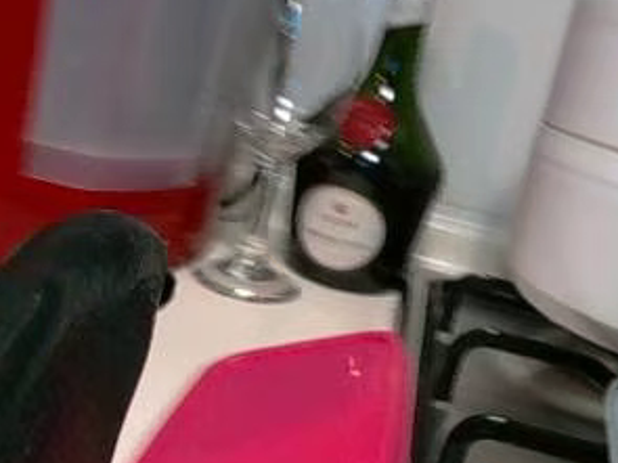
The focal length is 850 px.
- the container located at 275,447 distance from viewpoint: 20.0 centimetres.
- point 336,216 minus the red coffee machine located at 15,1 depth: 9.5 centimetres.
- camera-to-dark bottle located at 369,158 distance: 53.0 centimetres.
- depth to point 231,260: 52.7 centimetres.
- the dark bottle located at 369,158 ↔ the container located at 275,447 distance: 34.7 centimetres.
